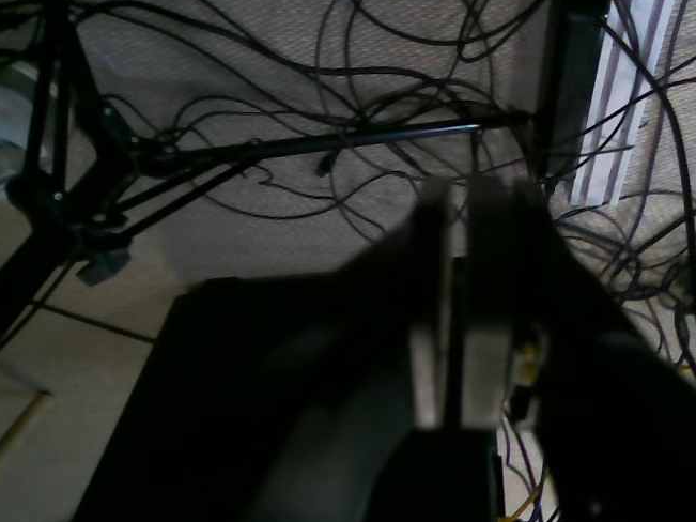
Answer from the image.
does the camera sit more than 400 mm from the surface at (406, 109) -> yep
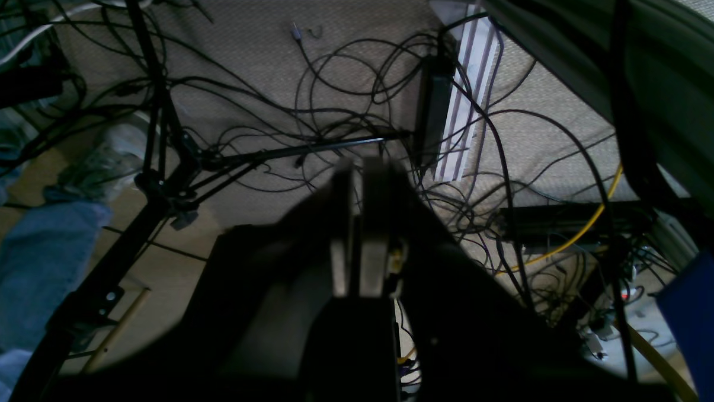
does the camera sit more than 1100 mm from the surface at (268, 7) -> nope
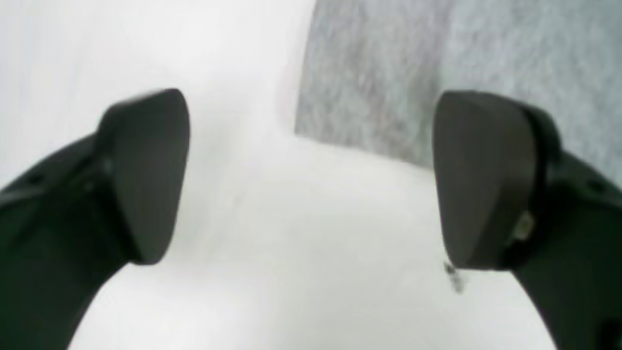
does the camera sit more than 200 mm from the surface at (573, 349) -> nope
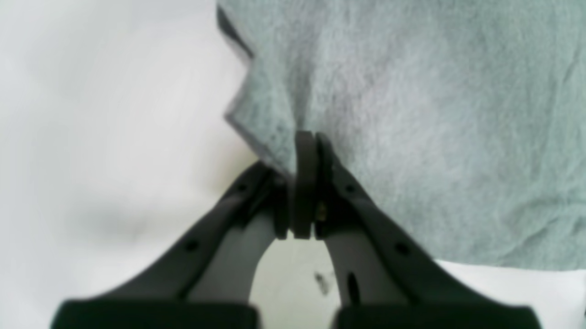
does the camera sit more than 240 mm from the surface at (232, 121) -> nope
